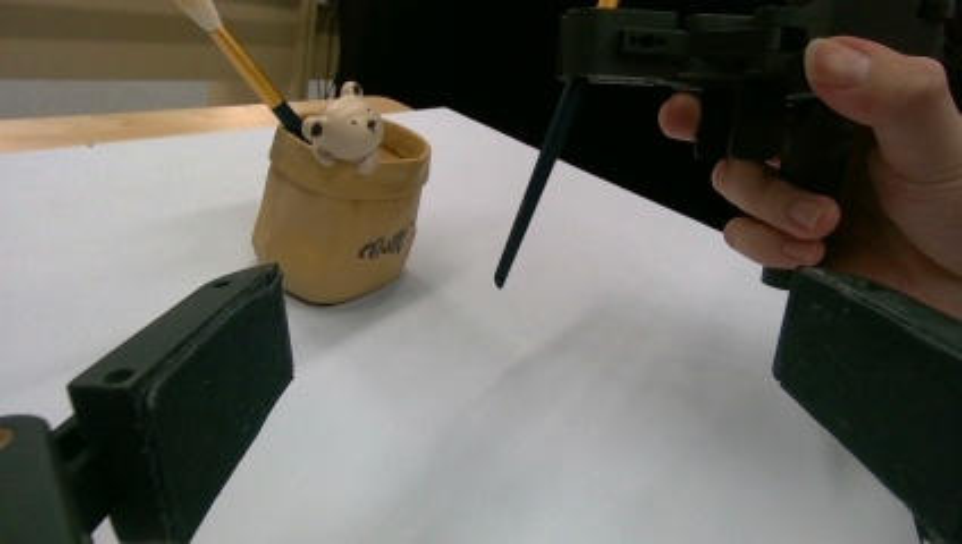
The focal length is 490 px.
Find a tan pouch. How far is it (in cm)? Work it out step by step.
Location: (339, 214)
Edges: (263, 193), (414, 225)
Size in pixels = sqrt((414 - 263)^2 + (225 - 193)^2) = 154 px
Actual size ≈ 7.5 cm
Depth = focal length * actual size / size in pixels = 490 * 7.5 / 154 = 23.9 cm
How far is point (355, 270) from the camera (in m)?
0.24
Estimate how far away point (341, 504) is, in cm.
16.6
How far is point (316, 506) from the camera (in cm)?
16.3
